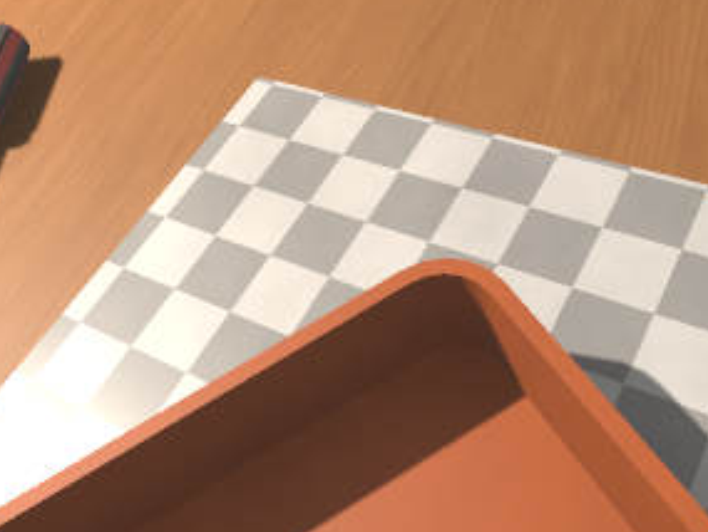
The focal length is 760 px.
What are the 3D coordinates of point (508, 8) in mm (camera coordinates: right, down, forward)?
(72, -120, 357)

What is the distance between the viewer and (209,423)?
222 mm

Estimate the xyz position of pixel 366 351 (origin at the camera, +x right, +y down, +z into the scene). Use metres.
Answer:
(0.004, 0.027, 0.236)

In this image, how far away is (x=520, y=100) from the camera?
0.320m

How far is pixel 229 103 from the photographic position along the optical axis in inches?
14.31

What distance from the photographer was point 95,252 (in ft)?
1.069

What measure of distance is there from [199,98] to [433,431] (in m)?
0.212

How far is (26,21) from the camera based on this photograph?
0.449 metres

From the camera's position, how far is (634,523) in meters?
0.201

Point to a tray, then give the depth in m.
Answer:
[301,523], 0.231 m

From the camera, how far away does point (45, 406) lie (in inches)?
11.17

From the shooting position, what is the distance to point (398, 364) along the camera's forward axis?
0.821 feet
